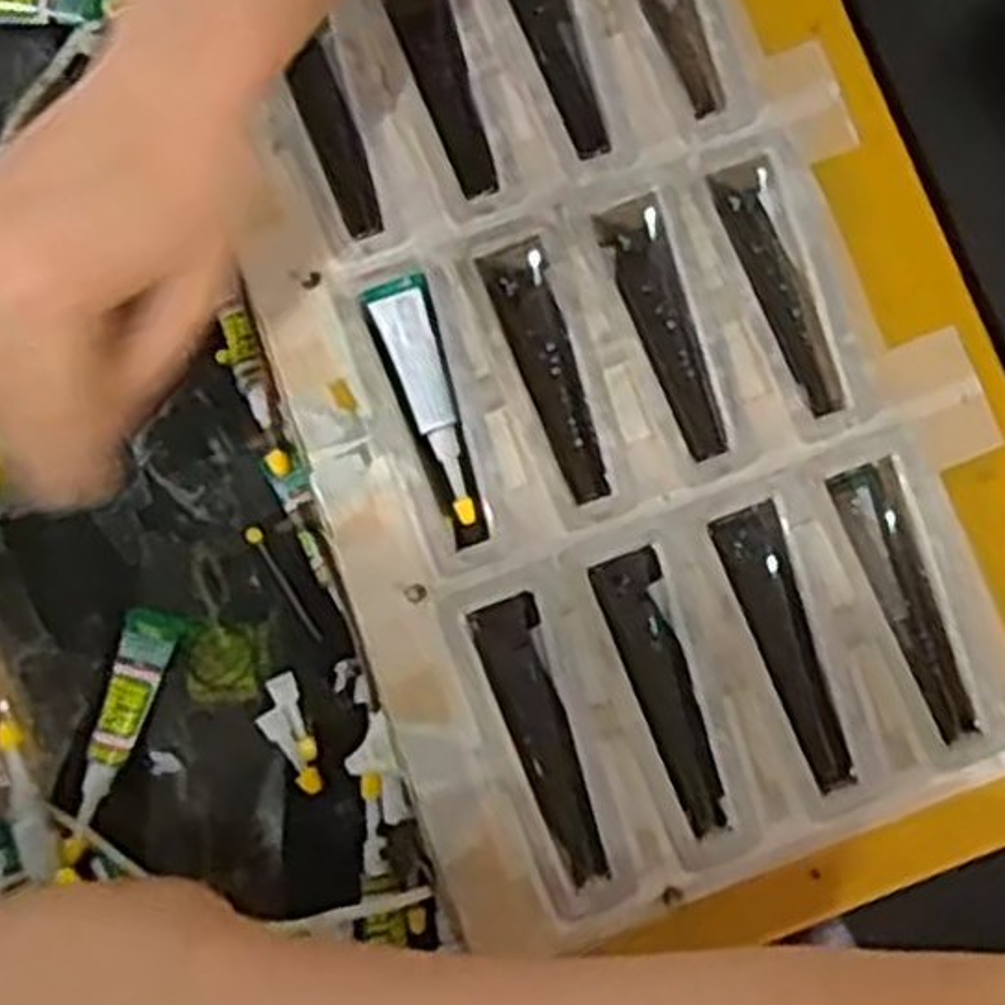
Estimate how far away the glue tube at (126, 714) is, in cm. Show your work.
Endpoints: (163, 611), (73, 838)
Actual size ≈ 8.3 cm
Size in pixels = √((163 - 73)² + (838 - 611)²) = 244 px
Focal length ≈ 1240 px
Depth = focal length × actual size / size in pixels = 1240 × 8.3 / 244 = 42.2 cm
